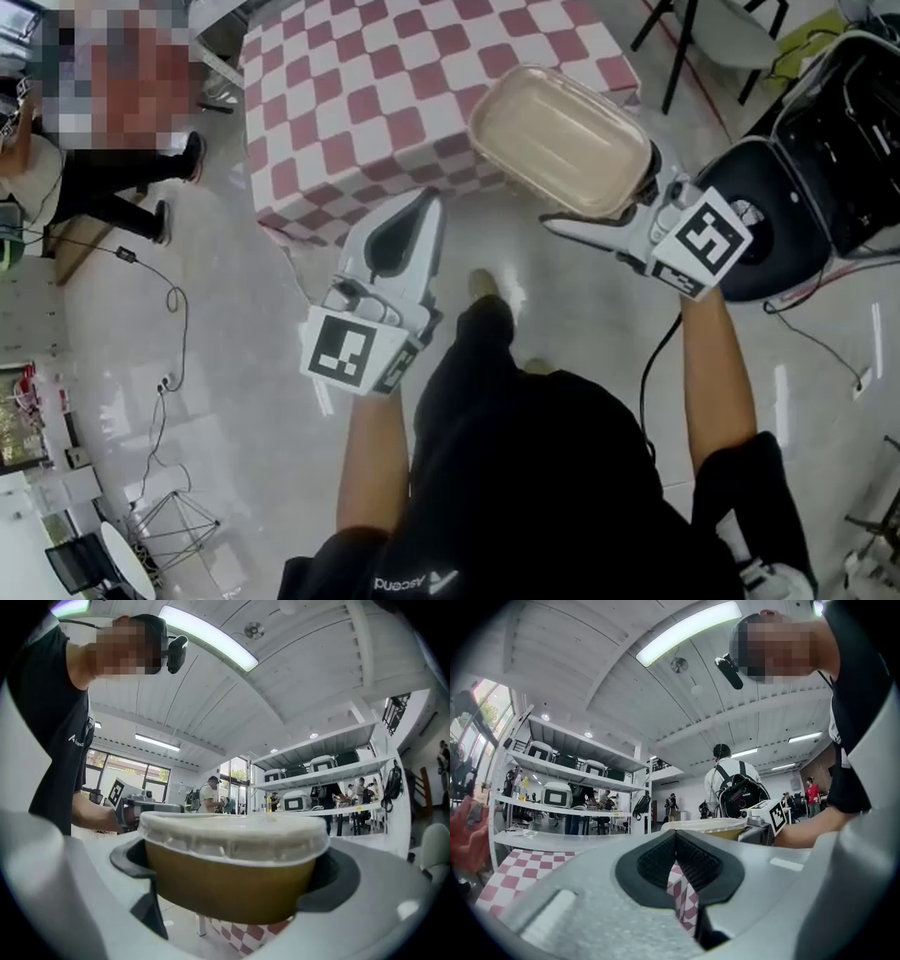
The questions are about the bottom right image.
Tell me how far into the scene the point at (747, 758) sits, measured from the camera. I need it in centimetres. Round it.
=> Close to 369 cm.
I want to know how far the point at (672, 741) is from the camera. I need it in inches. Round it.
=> It's about 99 in away.
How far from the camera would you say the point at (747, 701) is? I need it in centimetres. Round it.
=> Roughly 150 cm.
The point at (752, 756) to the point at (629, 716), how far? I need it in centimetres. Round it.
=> I get 432 cm.
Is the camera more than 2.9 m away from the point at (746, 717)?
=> No.
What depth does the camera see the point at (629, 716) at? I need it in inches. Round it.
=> 75 in from the camera.
